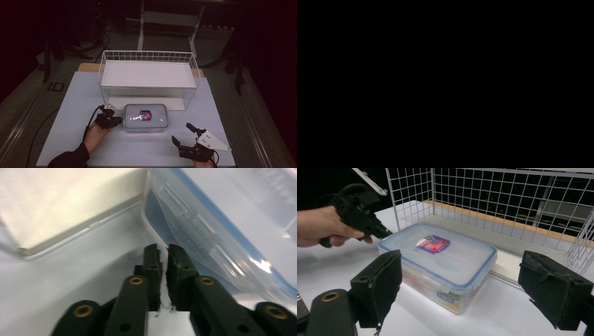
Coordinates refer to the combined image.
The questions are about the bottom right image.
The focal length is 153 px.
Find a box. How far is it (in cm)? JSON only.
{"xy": [438, 265], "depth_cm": 22.3}
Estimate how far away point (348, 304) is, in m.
0.056
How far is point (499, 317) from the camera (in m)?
0.230
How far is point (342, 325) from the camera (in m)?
0.047
